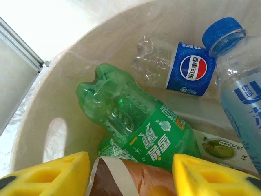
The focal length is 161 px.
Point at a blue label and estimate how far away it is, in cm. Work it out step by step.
Position in the image: (179, 67)
Edge pixels: (186, 93), (198, 46)
Apparent size = √((198 − 186)² + (93 − 46)²) = 49 px
True size ≈ 5.3 cm
Distance from the camera = focal length × true size ÷ apparent size = 161 × 5.3 ÷ 49 = 17.4 cm
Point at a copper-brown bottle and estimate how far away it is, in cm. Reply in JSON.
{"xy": [130, 181], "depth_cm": 8.9}
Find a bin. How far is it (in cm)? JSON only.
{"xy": [53, 93], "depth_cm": 15.6}
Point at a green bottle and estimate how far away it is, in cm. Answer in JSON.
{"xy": [139, 122], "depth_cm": 13.4}
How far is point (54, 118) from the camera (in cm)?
15.5
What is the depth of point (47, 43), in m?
0.594
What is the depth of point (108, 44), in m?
0.189
